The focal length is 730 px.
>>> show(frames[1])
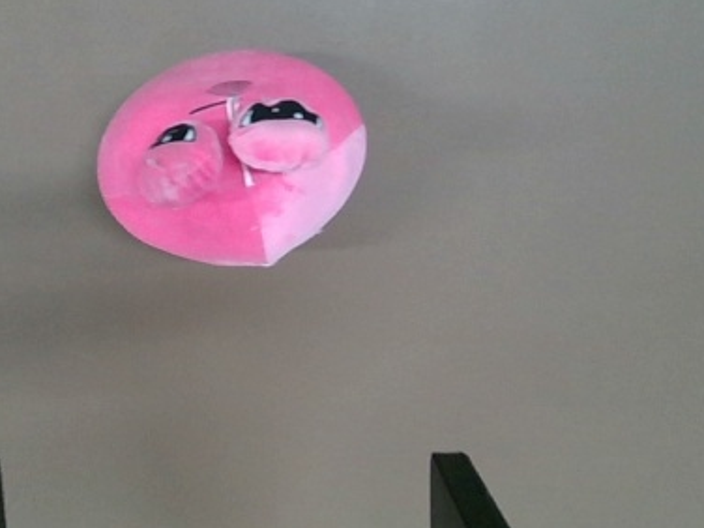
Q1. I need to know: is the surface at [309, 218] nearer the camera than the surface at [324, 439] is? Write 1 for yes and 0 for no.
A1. 1

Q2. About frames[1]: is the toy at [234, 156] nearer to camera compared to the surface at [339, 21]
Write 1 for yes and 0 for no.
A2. 1

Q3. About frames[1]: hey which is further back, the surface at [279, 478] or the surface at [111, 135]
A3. the surface at [279, 478]

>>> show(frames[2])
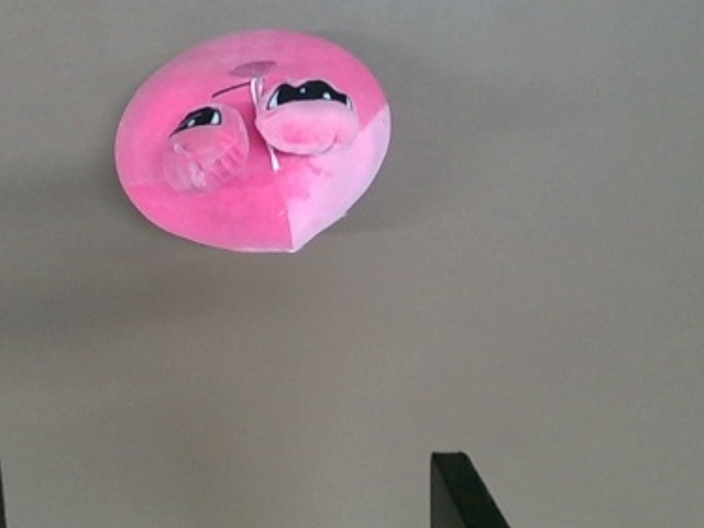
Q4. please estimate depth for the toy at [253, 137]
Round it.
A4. approx. 40 cm

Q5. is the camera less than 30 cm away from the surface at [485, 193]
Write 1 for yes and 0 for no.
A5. 0

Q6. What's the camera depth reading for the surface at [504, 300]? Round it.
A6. approx. 62 cm

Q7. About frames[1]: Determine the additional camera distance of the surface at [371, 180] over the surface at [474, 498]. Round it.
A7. approx. 45 cm

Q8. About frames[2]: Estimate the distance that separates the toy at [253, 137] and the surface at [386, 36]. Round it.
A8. approx. 19 cm

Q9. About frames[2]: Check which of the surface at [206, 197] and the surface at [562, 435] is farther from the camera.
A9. the surface at [562, 435]

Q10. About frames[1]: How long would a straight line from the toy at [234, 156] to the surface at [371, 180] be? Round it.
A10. approx. 19 cm

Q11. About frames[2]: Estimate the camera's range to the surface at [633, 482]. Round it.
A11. approx. 68 cm

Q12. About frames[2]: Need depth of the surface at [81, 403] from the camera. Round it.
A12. approx. 61 cm

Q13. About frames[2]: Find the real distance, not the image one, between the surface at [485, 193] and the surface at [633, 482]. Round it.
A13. approx. 30 cm

